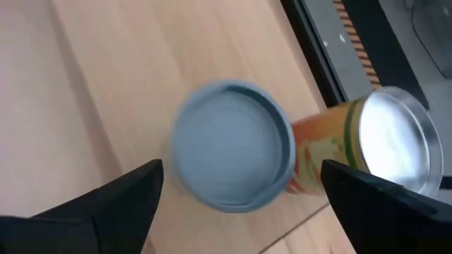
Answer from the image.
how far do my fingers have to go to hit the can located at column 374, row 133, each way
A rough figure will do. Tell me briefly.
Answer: Approximately 74 millimeters right, 8 millimeters up and 24 millimeters forward.
